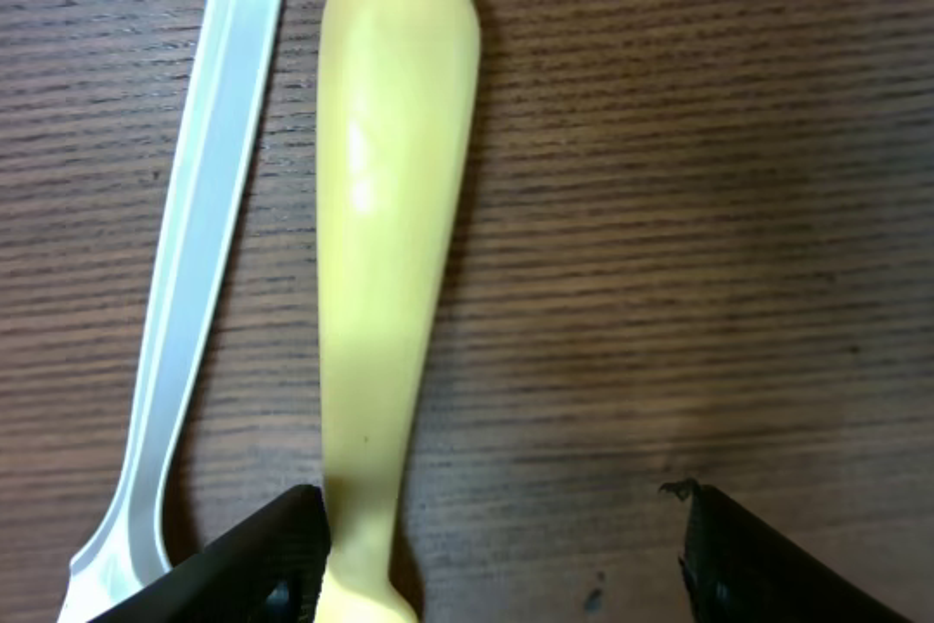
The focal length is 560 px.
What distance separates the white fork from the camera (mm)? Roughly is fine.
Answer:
About 111 millimeters.
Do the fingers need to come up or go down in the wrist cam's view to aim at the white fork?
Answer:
Down.
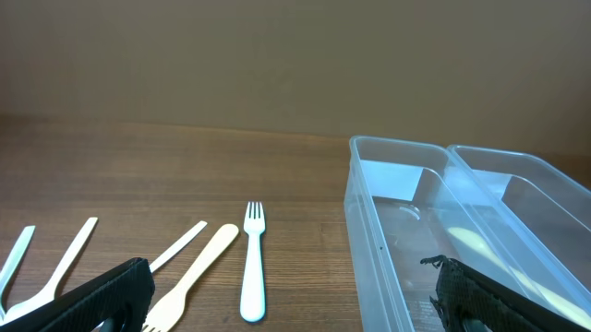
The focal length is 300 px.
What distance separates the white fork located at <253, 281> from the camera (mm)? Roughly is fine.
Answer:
About 292 millimeters.
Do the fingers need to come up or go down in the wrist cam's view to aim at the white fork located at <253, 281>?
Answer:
Down.
